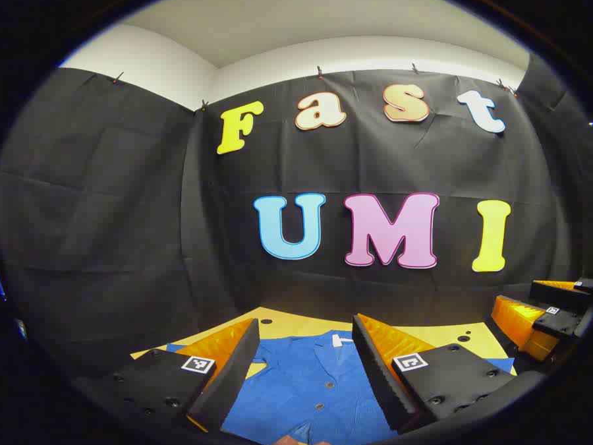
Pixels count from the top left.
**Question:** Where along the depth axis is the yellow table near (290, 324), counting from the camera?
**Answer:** About 88.5 cm.

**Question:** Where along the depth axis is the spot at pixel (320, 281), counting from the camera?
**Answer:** About 89.7 cm.

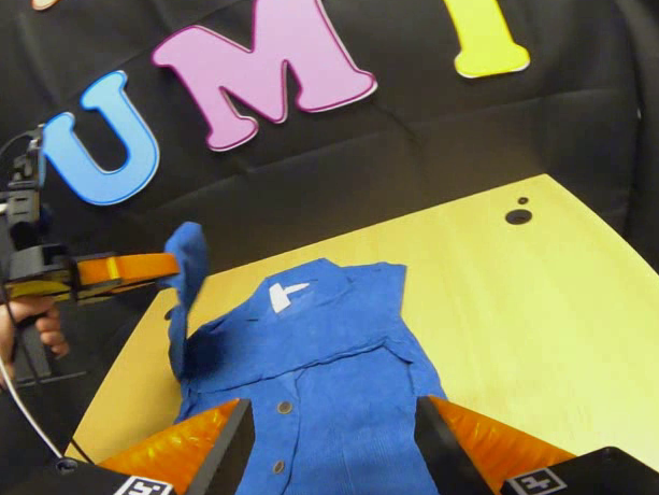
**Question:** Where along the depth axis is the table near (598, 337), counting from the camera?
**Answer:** About 31.9 cm.

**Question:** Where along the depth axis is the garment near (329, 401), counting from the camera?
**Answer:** About 41.0 cm.

